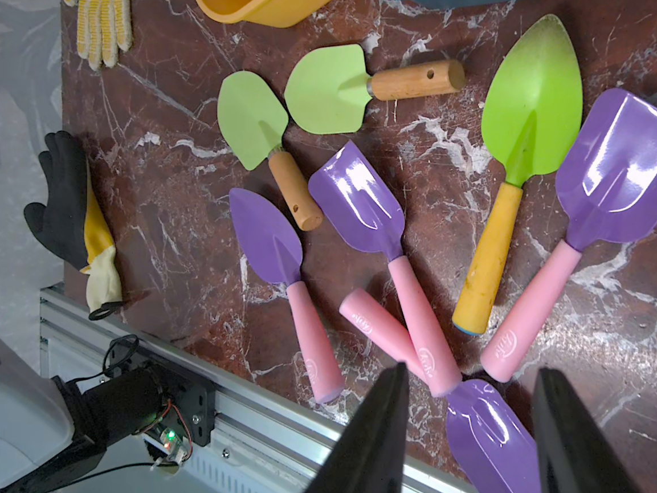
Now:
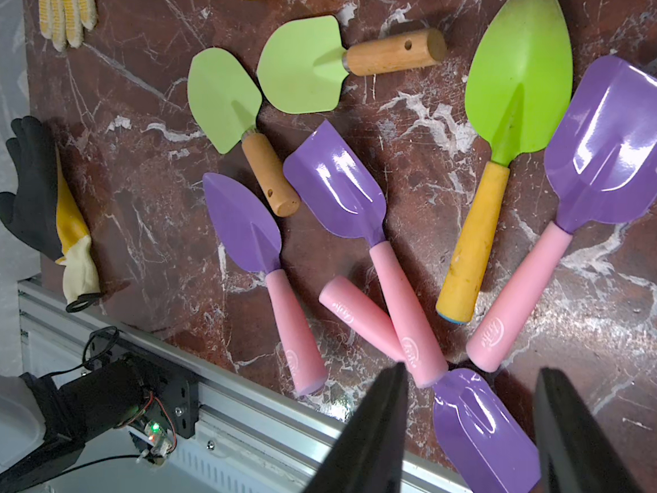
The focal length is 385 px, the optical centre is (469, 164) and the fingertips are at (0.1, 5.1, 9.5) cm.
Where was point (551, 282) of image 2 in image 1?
[561, 298]
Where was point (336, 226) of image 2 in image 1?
[356, 241]
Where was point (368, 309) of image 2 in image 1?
[385, 321]
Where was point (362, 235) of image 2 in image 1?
[381, 249]
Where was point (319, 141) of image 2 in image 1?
[342, 160]
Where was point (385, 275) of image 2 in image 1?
[402, 288]
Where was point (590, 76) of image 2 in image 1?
[599, 106]
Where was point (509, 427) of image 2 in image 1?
[520, 437]
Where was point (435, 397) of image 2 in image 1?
[448, 407]
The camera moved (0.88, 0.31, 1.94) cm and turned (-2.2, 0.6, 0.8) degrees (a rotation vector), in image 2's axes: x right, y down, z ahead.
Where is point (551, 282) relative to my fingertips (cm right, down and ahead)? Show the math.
Match in image 1: (561, 298)
Lens distortion: small
Without the rotation = (561, 298) rotated by (2.2, -0.6, -0.8) degrees = (557, 280)
Disparity in x = 557 − 551 = 6 px, too small to triangulate
Depth by eye ≈ 26.5 cm
Right of the camera ≈ 5.6 cm
Down from the camera ≈ 7.6 cm
Offset = (right, down, depth) − fingertips = (5.6, 7.6, 26.5) − (0.1, 5.1, 9.5) = (5.5, 2.5, 17.0) cm
Between the fingers? no
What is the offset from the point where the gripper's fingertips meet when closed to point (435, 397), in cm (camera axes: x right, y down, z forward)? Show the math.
Match in image 1: (448, 407)
Lens distortion: small
Without the rotation = (448, 407) rotated by (2.2, -0.6, -0.8) degrees = (448, 387)
Disparity in x = 448 − 435 = 13 px
Pixels from centre = 448 − 469 = -21 px
Depth = (focal length × move right − pixels from centre × move ahead) / disparity = (385 × 0.88 − (-21) × 1.94) / 13 = (338.8 − (-40.74)) / 13 = 379.54 / 13 = 29.2 cm
Right of the camera ≈ -2.5 cm
Down from the camera ≈ 16.5 cm
Offset = (right, down, depth) − fingertips = (-2.5, 16.5, 29.2) − (0.1, 5.1, 9.5) = (-2.6, 11.4, 19.7) cm
Between the fingers? no
